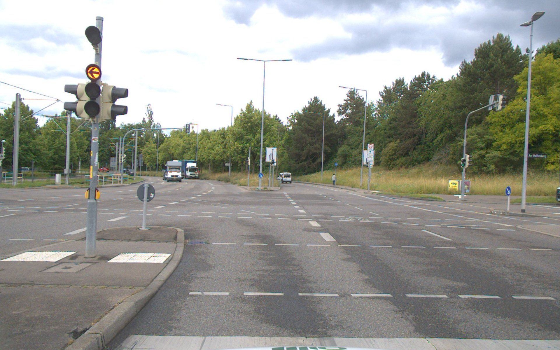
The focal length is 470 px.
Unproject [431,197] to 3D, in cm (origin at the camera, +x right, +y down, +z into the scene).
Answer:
(1071, 179, 3425)

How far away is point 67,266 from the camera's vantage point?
7.40m

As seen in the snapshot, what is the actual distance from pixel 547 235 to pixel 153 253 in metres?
10.3

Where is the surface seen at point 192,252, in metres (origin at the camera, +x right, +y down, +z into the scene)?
(-1.78, 1.47, 9.04)

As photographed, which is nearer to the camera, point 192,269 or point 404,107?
point 192,269

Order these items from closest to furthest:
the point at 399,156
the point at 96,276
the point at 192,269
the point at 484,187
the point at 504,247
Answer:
the point at 96,276
the point at 192,269
the point at 504,247
the point at 484,187
the point at 399,156

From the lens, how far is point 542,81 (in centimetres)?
4824

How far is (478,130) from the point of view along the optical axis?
4912 cm

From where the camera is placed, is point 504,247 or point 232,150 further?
point 232,150

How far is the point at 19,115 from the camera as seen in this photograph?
68176 millimetres

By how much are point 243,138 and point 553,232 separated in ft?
166

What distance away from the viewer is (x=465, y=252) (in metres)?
9.54

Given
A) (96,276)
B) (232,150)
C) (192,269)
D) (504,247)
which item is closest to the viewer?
(96,276)

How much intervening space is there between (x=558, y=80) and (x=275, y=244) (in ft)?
158

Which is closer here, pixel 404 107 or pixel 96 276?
pixel 96 276

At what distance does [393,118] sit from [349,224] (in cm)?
6396

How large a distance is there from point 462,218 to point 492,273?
405 inches

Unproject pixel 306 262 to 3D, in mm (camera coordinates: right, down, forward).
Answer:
(373, 1480, 8104)

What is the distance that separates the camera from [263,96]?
4275cm

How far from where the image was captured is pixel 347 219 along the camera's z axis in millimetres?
16250

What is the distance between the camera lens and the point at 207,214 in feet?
55.9

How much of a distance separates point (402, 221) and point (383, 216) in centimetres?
184

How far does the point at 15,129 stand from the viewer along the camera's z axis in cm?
6653
